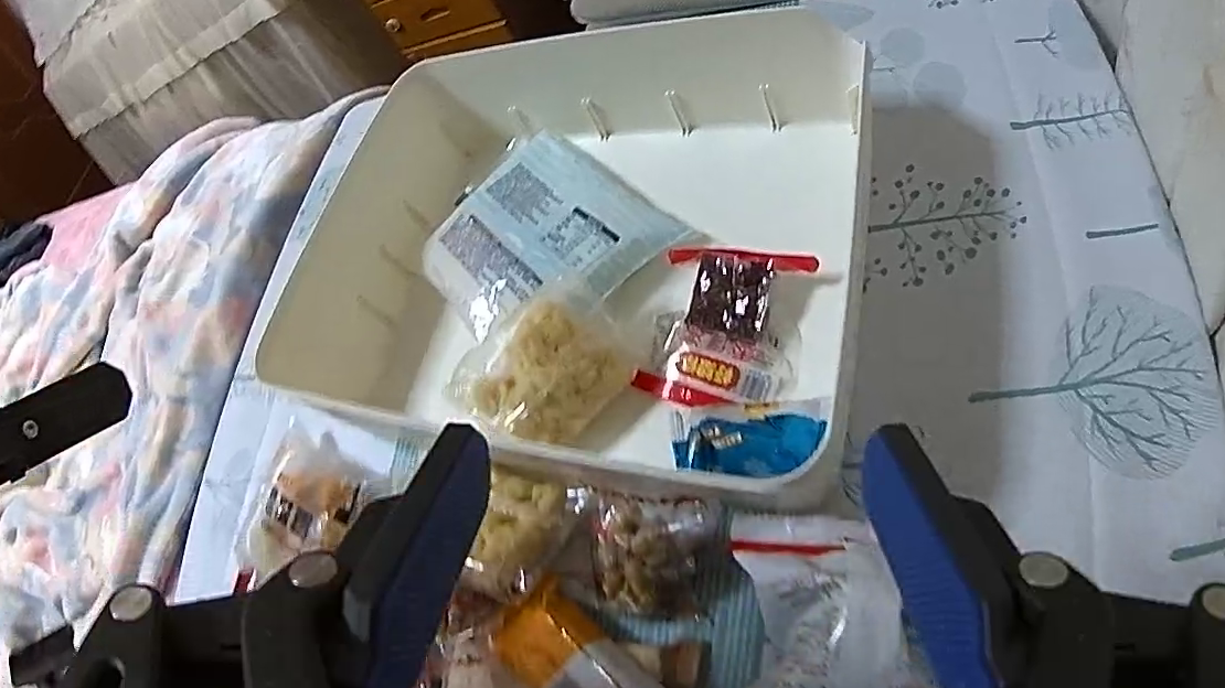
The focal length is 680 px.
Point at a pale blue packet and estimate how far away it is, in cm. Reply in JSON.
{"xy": [553, 216], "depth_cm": 39.7}
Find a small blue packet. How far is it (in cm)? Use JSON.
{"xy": [743, 440], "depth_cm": 28.2}
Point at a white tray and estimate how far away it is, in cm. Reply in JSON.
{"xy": [768, 161], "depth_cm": 40.2}
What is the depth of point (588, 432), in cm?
33.6
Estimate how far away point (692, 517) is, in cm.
25.7
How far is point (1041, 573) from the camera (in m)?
0.072
